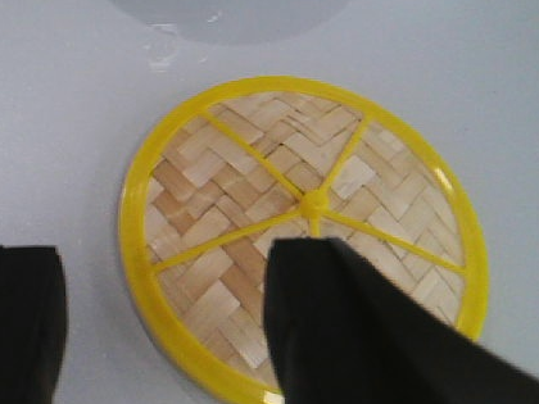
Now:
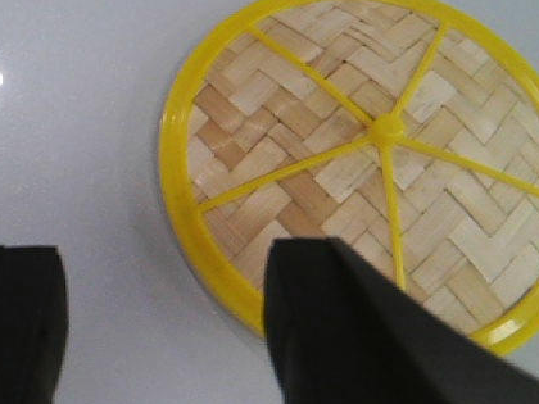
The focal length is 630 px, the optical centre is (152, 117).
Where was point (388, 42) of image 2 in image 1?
[318, 130]
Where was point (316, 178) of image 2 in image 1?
[255, 244]
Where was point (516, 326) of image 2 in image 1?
hidden
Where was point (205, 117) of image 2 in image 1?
[161, 188]
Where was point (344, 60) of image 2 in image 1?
[281, 143]
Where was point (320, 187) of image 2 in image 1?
[258, 252]
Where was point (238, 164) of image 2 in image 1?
[188, 230]
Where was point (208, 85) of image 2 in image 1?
[165, 160]
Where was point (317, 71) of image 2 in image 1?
[258, 151]
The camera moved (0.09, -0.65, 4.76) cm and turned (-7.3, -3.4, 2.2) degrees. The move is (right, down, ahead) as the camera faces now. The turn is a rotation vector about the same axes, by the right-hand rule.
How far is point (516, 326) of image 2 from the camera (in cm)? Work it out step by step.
Match in image 1: hidden, so can't triangulate
Depth by eye ≈ 29.8 cm
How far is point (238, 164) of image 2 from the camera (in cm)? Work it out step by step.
Match in image 1: (188, 230)
Lens distortion: small
With the camera's turn undone = (188, 230) rotated by (7.3, 3.4, -2.2) degrees = (228, 147)
Shift in y = 147 − 164 = -17 px
Pixels from centre = 147 − 117 = 30 px
Depth = (focal length × move down − pixels from centre × move ahead) ÷ shift = (630 × (-0.65) − 30 × 4.76) ÷ (-17) = (-409.5 − 142.8) ÷ (-17) = -552.3 ÷ (-17) = 32.5 cm
